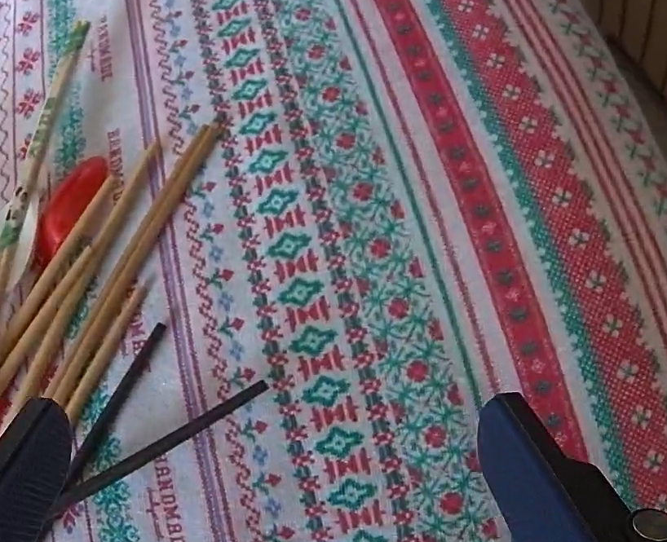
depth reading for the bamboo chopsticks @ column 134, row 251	233 millimetres
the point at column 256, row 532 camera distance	195 millimetres
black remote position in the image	not in view
